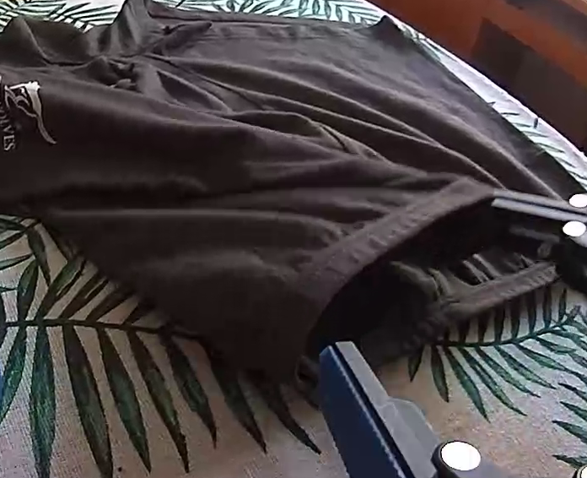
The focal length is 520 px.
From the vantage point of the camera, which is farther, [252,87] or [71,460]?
[252,87]

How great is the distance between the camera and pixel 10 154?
7.36 inches

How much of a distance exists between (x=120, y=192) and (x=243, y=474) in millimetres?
111

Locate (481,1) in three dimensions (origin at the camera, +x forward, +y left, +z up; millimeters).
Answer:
(1219, -529, 601)

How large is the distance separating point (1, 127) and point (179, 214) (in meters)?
0.087

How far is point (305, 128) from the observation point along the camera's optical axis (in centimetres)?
23.5

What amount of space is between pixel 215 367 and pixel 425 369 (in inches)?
2.97

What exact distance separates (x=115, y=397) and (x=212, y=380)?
0.030 m

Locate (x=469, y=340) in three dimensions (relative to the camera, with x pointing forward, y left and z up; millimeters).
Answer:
(194, -70, -39)

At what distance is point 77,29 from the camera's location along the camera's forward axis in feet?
0.896

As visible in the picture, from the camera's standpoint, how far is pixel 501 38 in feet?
4.350

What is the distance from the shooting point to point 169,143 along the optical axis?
193mm

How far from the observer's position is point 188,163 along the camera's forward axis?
0.195 meters

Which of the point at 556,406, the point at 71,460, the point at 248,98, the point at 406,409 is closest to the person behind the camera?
the point at 406,409

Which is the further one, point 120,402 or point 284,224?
point 284,224

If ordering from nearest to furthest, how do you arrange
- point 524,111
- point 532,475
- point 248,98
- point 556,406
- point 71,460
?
point 71,460 < point 532,475 < point 556,406 < point 248,98 < point 524,111

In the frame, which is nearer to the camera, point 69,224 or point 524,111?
point 69,224

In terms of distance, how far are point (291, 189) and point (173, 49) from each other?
0.145m

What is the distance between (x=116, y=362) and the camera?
152mm

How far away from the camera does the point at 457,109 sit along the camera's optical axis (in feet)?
1.032

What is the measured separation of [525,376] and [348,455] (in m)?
0.123

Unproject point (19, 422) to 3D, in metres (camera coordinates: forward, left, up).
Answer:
(0.128, 0.076, -0.054)

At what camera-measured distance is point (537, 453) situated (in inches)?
6.47
